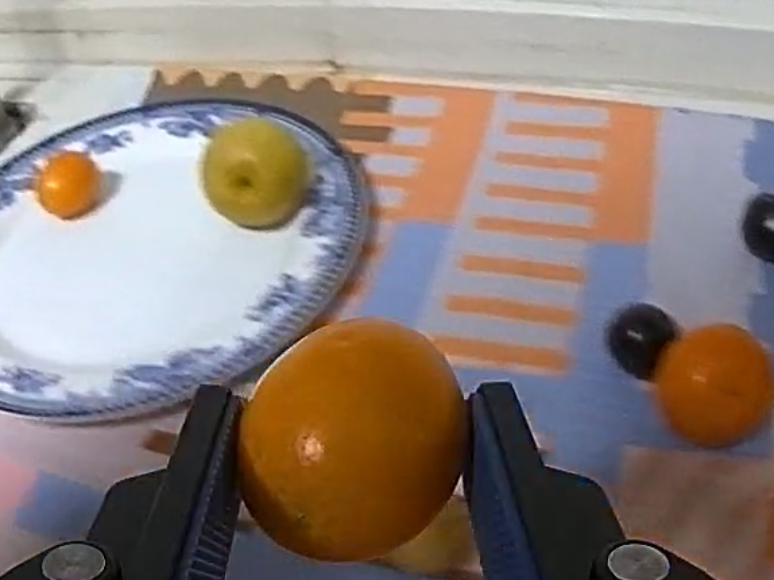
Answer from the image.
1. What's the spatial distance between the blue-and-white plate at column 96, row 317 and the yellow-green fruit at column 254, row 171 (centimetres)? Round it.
9
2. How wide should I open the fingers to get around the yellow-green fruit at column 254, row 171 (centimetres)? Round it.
5
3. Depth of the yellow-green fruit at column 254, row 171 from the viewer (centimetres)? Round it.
36
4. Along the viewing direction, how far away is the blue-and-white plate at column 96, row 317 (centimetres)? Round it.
35
